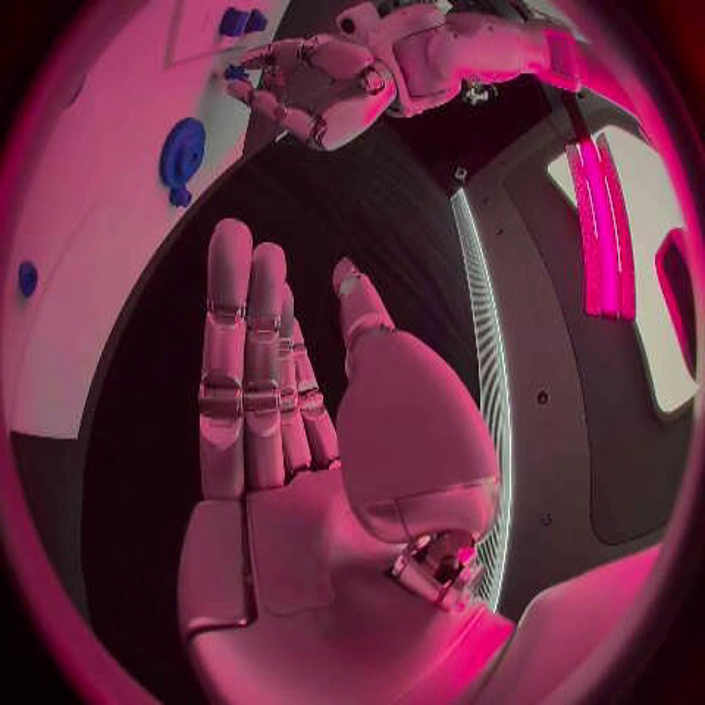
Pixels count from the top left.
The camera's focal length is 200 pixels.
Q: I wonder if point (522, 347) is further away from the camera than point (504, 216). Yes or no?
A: no
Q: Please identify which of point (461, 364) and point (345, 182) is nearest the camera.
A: point (345, 182)
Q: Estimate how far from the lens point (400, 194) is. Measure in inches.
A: 41.1 inches
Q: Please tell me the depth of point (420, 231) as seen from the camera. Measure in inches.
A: 42.4 inches
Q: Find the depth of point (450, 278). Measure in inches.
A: 46.7 inches
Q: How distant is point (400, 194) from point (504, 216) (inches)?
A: 44.7 inches
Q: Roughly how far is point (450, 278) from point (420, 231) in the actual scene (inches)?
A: 12.9 inches
